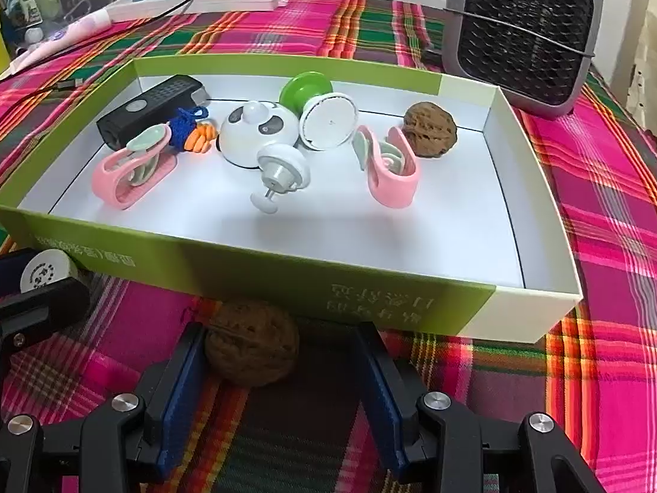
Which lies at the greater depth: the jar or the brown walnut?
The jar
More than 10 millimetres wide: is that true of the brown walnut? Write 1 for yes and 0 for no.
1
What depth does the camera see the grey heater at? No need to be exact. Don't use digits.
One hundred seventy-one millimetres
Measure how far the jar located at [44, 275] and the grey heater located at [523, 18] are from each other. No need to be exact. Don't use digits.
Three hundred eleven millimetres
